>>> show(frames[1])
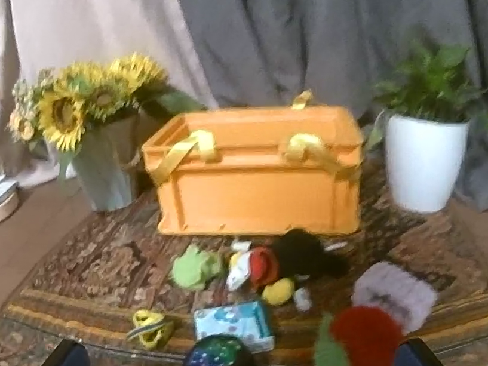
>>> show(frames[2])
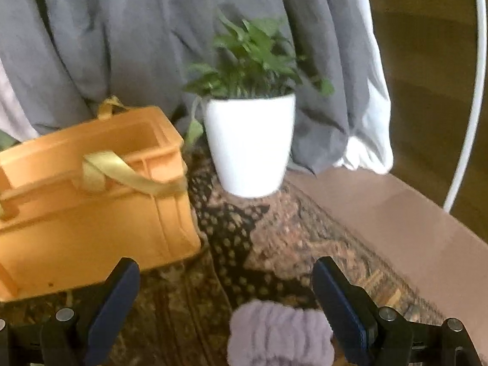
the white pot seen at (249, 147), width 12.1 centimetres
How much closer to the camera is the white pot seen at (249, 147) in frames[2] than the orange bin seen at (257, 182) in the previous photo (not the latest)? 13.1 centimetres
